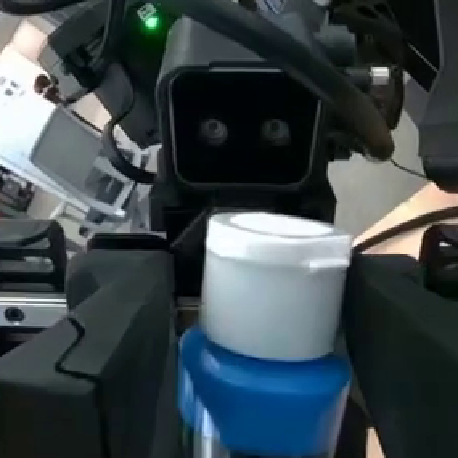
Euclidean the blue bottle at (262, 373)–the white cap at (277, 262):
0.8 in
width of the white cap at (277, 262) in scene:
1.0 in
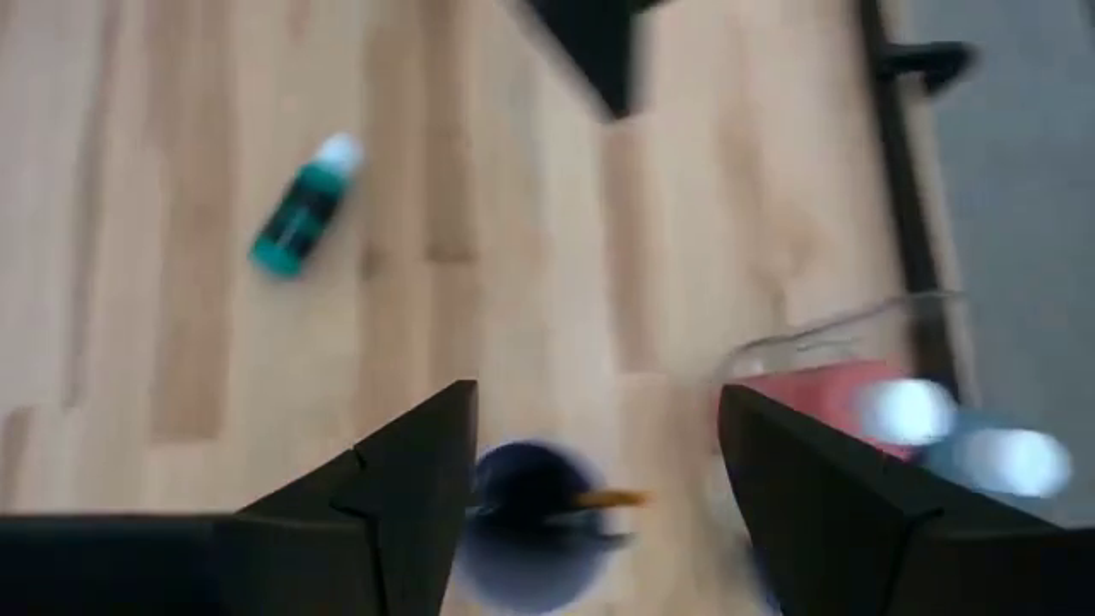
Euclidean the teal paint bottle at (291, 233)–the white cap at (902, 404):
13.9 in
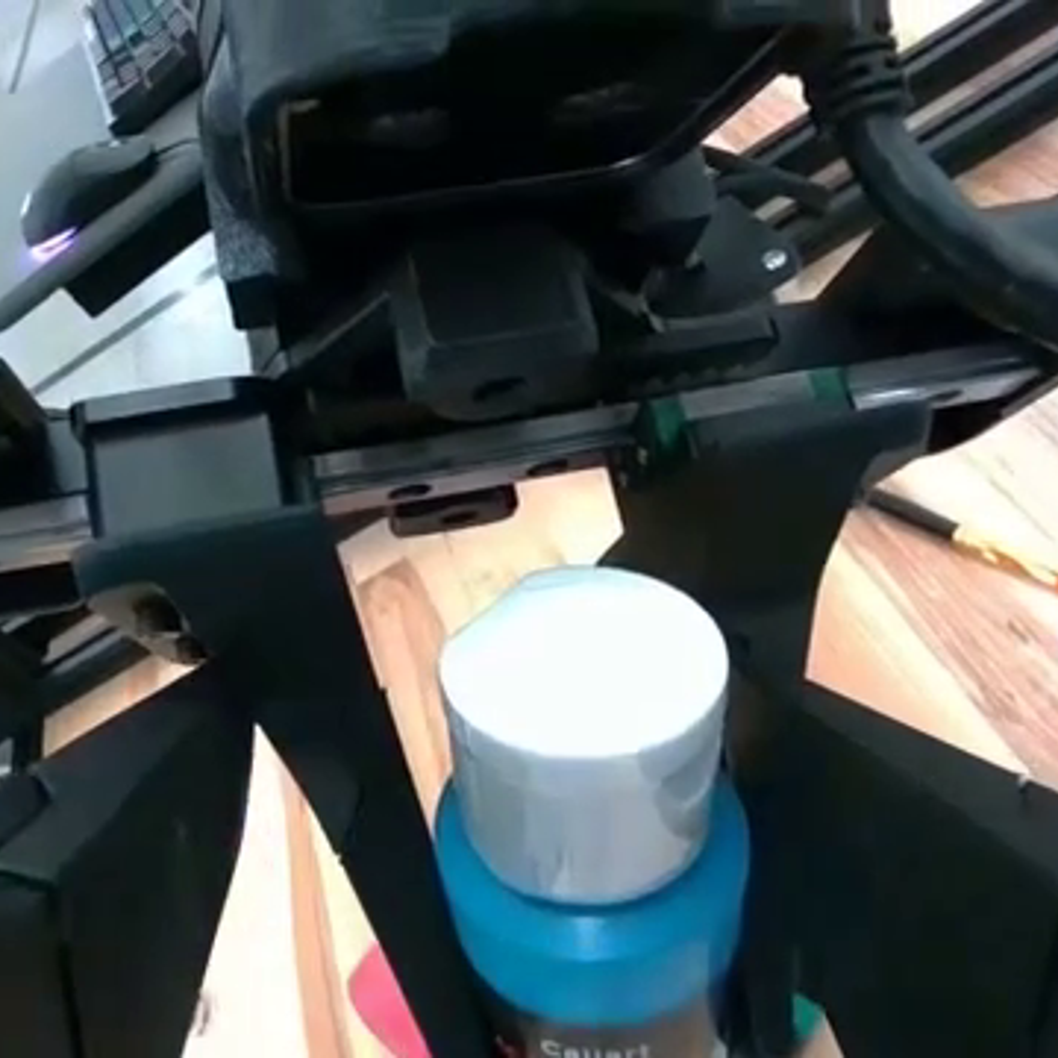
Euclidean the small blue bottle at (589, 812)–the white cap at (589, 662):
0.5 in
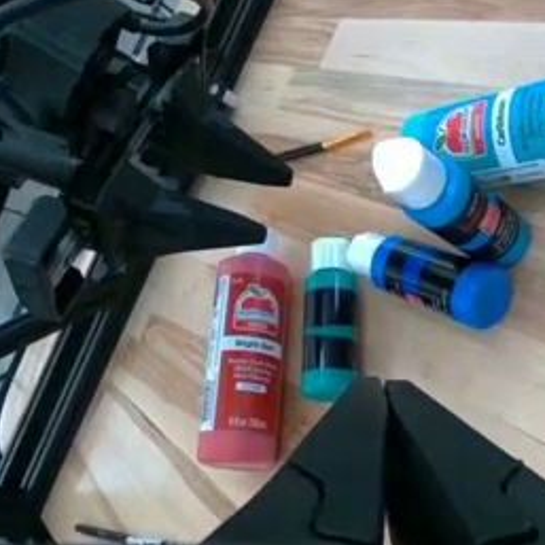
Euclidean the small blue bottle at (429, 183)–the red bottle at (244, 363):
7.1 in
